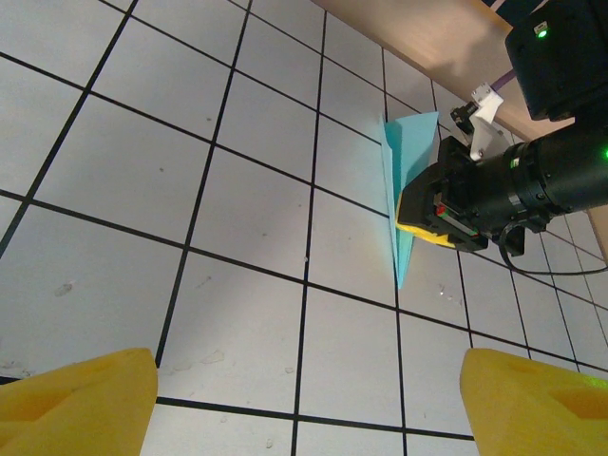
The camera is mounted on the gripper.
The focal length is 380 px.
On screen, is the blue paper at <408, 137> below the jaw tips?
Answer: no
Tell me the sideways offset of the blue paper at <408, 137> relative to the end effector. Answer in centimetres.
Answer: 11.7 centimetres to the right
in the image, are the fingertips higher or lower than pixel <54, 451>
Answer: higher
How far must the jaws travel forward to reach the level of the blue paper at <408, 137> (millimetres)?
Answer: 359 millimetres
